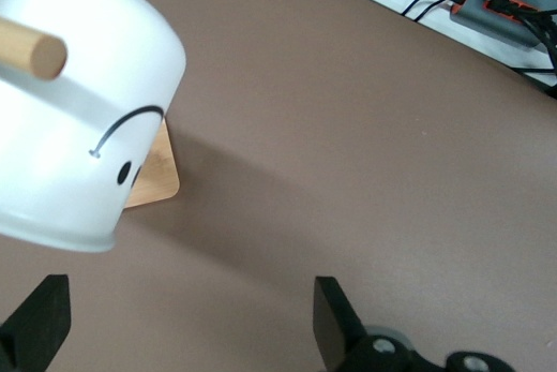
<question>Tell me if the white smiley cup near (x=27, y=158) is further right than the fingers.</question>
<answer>no</answer>
